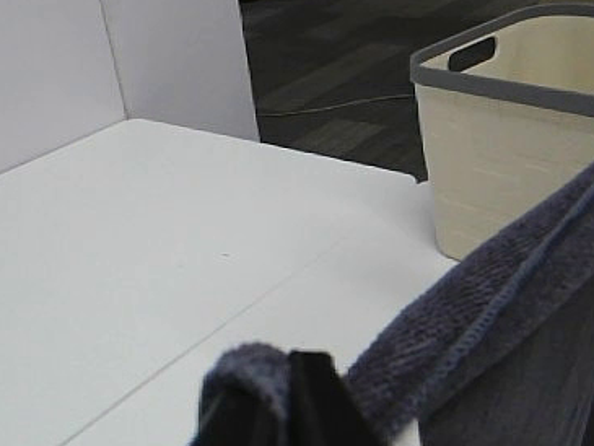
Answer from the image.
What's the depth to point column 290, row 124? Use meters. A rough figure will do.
3.46 m
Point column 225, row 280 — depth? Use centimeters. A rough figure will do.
87 cm
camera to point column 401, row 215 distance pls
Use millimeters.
964 mm
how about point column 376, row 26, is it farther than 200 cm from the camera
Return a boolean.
true
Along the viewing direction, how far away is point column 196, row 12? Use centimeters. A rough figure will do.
156 cm
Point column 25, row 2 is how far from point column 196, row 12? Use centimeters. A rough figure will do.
40 cm
